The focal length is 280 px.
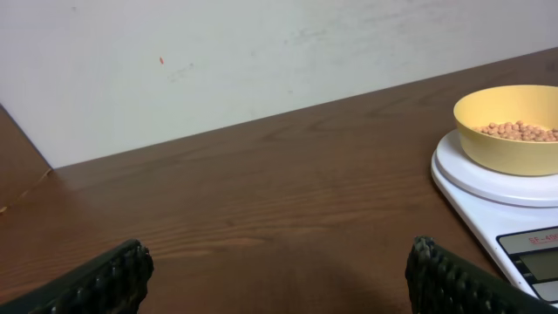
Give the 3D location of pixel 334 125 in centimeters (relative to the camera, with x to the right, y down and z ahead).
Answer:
(9.7, -5.8, 51.1)

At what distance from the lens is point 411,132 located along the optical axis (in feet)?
1.426

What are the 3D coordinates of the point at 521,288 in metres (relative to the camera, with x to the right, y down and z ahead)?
(0.174, 0.094, 0.202)

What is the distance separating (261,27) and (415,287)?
0.516 meters

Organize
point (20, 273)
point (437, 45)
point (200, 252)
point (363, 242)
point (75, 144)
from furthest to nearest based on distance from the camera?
point (75, 144) > point (437, 45) > point (20, 273) > point (200, 252) > point (363, 242)

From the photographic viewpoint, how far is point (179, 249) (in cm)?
33.5

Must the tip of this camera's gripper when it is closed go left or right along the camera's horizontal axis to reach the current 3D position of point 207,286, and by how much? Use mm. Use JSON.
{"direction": "left", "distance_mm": 71}

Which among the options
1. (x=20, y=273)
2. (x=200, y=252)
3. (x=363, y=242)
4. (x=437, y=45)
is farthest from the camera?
(x=437, y=45)

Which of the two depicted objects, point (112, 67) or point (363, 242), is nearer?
point (363, 242)

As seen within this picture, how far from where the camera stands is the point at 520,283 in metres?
0.205

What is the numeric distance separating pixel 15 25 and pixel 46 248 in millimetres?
400

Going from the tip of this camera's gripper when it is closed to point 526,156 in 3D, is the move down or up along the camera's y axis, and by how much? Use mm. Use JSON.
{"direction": "up", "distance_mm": 35}

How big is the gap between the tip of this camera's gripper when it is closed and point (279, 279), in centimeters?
19.5

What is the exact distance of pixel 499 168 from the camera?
266mm

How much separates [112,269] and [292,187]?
0.314 metres

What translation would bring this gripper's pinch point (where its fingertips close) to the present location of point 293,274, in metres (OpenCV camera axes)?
(0.014, 0.079, 0.178)

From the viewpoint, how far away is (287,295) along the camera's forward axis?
0.256m

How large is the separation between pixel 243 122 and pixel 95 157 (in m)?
0.345

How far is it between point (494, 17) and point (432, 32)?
0.121 meters

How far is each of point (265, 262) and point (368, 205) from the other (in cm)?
13.2

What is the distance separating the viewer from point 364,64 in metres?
0.568

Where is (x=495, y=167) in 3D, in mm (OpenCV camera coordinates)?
(205, 9, 267)

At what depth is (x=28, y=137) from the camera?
598 mm

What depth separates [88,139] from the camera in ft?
1.996

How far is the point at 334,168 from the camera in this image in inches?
15.71

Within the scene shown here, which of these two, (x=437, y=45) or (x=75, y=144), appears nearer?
(x=437, y=45)
